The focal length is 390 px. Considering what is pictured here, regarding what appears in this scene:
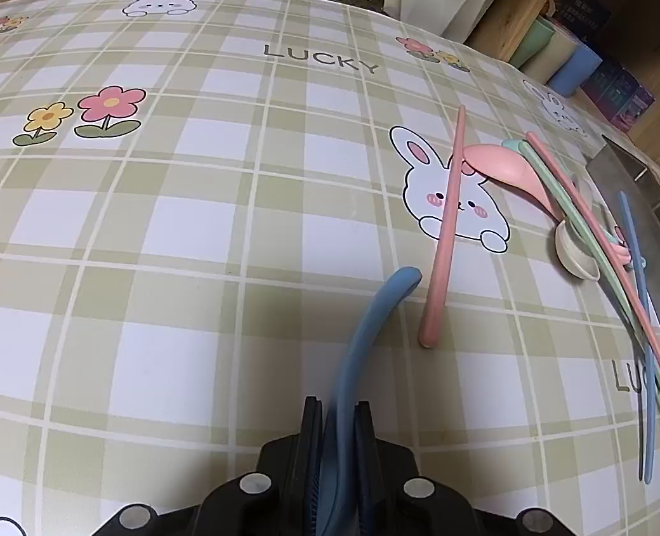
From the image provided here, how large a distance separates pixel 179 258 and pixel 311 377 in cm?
6.9

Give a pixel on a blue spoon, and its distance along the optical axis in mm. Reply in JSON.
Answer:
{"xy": [368, 333], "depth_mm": 140}

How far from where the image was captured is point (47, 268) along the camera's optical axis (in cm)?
12.6

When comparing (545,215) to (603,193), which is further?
(603,193)

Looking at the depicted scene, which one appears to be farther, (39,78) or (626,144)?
(626,144)

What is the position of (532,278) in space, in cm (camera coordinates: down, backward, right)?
(0.4, -19.9, 11.3)

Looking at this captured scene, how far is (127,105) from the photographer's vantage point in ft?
0.626

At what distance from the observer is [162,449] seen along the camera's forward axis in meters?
0.106

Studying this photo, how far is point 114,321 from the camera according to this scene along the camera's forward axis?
0.124 m

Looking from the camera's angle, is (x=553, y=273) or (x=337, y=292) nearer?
(x=337, y=292)

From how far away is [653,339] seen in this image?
0.178 metres

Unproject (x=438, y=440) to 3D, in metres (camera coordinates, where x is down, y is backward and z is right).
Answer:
(0.064, -0.132, 0.041)

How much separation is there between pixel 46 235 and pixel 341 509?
15.4cm

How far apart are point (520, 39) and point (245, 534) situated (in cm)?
55.7

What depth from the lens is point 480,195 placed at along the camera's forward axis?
226 millimetres

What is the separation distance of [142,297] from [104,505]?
0.246ft

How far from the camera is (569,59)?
486mm

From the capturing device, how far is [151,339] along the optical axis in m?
0.125
